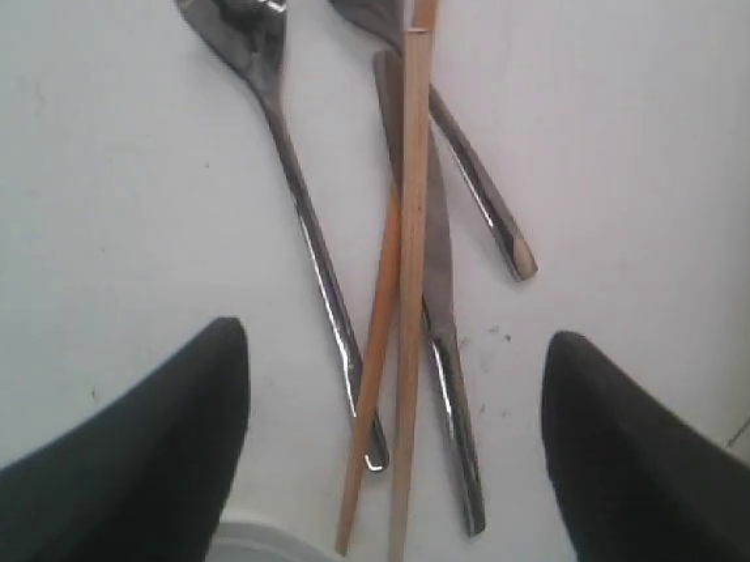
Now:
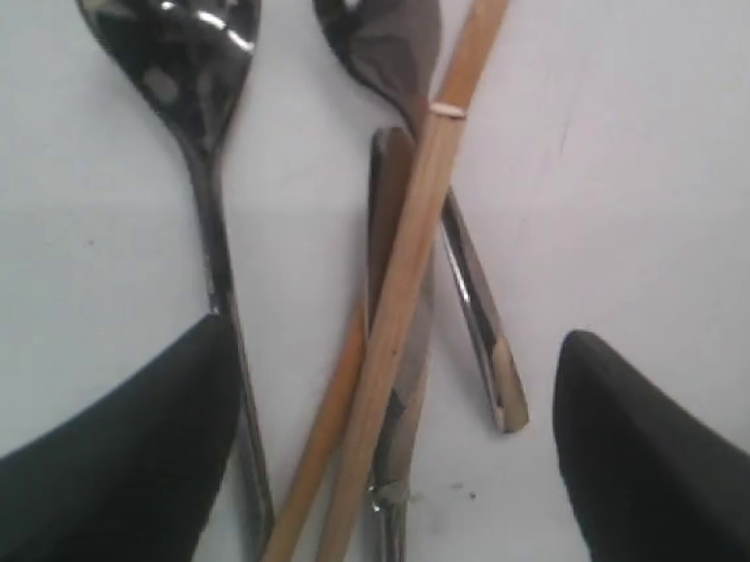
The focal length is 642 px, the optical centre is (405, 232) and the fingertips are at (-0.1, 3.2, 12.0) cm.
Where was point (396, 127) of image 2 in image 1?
[387, 51]
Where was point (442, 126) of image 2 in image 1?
[414, 39]
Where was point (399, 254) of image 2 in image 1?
[407, 137]
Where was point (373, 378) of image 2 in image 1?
[409, 230]
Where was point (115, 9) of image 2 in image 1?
[202, 2]
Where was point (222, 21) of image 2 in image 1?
out of view
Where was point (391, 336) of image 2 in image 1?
[414, 197]
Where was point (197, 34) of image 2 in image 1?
[249, 8]
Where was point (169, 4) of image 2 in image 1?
out of view
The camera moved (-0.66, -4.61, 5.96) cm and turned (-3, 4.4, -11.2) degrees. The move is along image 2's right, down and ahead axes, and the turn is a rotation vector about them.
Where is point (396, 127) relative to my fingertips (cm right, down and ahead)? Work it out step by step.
Match in image 1: (387, 51)
Lens distortion: small
Without the rotation = (387, 51) rotated by (3, -4.4, 11.2) degrees = (377, 9)
Parallax in y = 9 - 127 = -118 px
Pixels from centre = 9 - 232 = -223 px
Depth = (focal length × move down - pixels from centre × move ahead) / parallax = (642 × (-4.61) - (-223) × 5.96) / (-118) = (-2959.62 - (-1329.08)) / (-118) = -1630.54 / (-118) = 13.8 cm
Right of the camera = (x - centre x) × depth / focal length = (396 - 405) × 13.8 / 642 = -0.2 cm
Down from the camera = (y - centre y) × depth / focal length = (127 - 232) × 13.8 / 642 = -2.3 cm
From the fingertips = (right, down, depth) - fingertips = (-0.2, -2.3, 13.8) - (-0.1, 3.2, 12.0) = (-0.1, -5.5, 1.8) cm
If I closed now, would that point be between the fingertips? no
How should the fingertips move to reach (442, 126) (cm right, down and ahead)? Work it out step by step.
Match in image 1: (414, 39)
Lens distortion: small
Without the rotation = (414, 39) rotated by (3, -4.4, 11.2) degrees = (406, 3)
Parallax in y = 3 - 126 = -123 px
Pixels from centre = 3 - 232 = -229 px
Depth = (focal length × move down - pixels from centre × move ahead) / parallax = (642 × (-4.61) - (-229) × 5.96) / (-123) = (-2959.62 - (-1364.84)) / (-123) = -1594.78 / (-123) = 13.0 cm
Right of the camera = (x - centre x) × depth / focal length = (442 - 405) × 13.0 / 642 = 0.7 cm
Down from the camera = (y - centre y) × depth / focal length = (126 - 232) × 13.0 / 642 = -2.1 cm
From the fingertips = (right, down, depth) - fingertips = (0.7, -2.1, 13.0) - (-0.1, 3.2, 12.0) = (0.8, -5.3, 1.0) cm
If I closed now, would that point be between the fingertips? no
